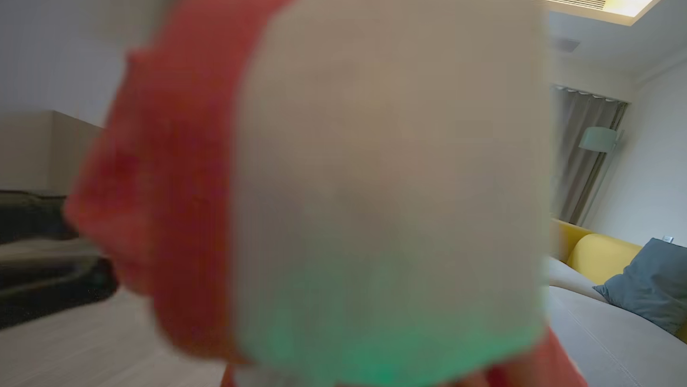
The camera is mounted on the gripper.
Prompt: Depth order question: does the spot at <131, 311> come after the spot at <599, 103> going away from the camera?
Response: nope

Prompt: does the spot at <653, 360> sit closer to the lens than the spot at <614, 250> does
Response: yep

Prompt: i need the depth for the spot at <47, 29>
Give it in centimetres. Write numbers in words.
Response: one hundred one centimetres

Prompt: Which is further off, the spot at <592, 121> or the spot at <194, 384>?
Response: the spot at <592, 121>

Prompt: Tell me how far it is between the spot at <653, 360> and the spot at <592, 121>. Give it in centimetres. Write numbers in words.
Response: three hundred twelve centimetres

